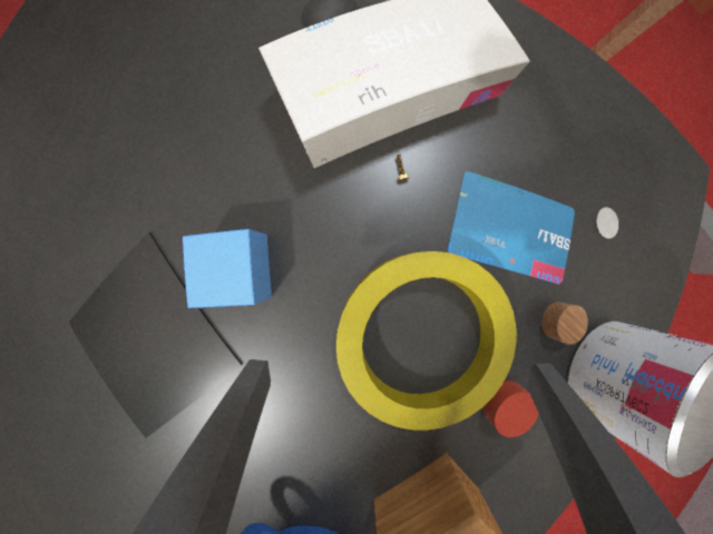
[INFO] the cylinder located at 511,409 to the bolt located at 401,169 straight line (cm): 16.2
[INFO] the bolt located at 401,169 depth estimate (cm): 20.3
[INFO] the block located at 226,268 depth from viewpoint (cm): 17.0
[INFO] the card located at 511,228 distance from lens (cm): 20.7
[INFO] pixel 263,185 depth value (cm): 20.7
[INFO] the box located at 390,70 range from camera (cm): 15.6
